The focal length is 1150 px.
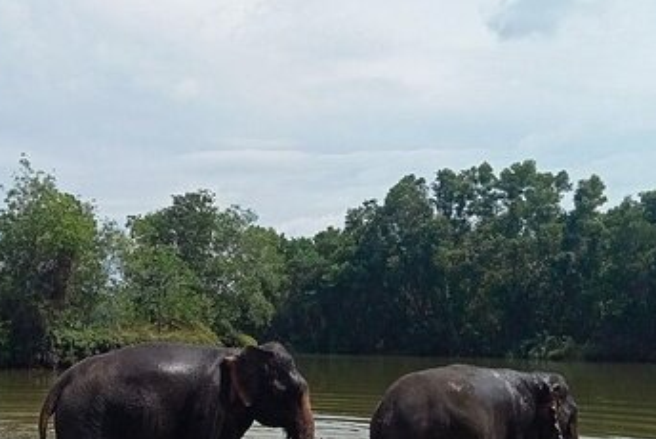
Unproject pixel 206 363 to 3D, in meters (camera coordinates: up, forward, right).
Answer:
(-1.83, 14.49, -1.54)

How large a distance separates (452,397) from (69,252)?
144ft

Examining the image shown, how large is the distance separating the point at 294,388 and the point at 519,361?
63740mm

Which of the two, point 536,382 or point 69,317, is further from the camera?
point 69,317

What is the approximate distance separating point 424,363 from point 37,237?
25592mm

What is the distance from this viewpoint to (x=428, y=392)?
13.5m

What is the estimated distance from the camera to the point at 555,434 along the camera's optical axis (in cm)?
1467

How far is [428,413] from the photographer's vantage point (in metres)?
13.3

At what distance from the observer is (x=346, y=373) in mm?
51731

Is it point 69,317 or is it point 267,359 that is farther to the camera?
point 69,317

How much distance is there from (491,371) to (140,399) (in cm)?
447

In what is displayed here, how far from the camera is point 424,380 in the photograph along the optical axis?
45.2 ft

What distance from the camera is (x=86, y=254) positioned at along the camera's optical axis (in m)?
55.6

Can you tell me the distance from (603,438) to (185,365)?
8471 mm

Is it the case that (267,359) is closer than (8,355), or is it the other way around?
(267,359)

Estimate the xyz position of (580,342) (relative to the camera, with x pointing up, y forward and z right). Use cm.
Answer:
(-845, 8010, 1716)

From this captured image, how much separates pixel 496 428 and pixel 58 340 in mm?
42817

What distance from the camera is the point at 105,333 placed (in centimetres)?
5510

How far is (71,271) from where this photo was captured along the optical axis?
182ft

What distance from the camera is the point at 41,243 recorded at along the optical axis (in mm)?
54788

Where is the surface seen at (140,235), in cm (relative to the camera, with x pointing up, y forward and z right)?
(-94, 6758, -1113)
